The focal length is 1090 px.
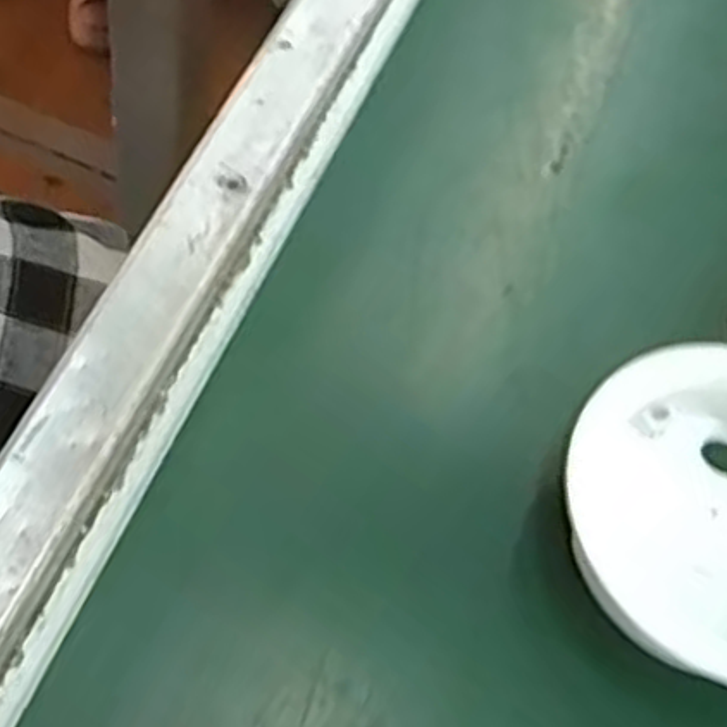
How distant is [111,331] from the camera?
0.829ft

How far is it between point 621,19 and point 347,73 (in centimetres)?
9.7

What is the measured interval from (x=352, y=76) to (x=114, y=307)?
0.11m

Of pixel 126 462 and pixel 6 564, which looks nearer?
pixel 6 564

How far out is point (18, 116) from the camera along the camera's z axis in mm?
1068

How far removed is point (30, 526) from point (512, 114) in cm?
18.4

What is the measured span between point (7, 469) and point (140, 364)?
0.04 m

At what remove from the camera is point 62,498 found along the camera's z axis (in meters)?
0.23

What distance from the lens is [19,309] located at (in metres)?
0.44

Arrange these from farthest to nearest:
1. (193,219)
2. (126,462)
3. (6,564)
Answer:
(193,219) > (126,462) > (6,564)

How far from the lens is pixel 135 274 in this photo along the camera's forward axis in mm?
261

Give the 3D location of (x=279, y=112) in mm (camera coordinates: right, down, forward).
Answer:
(-23, -69, 296)

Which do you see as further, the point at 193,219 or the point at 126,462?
the point at 193,219

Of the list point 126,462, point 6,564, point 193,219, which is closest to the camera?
point 6,564

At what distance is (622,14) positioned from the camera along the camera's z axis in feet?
1.19

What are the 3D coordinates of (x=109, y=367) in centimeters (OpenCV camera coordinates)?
(-5.9, 0.1, 24.8)

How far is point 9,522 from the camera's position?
225 millimetres

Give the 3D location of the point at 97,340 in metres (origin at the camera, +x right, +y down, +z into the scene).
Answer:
(-0.063, -0.006, 0.251)

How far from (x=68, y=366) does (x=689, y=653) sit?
14.4cm

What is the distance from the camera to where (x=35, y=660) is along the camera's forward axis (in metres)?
0.23

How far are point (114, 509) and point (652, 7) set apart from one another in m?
0.24

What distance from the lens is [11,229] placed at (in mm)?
453
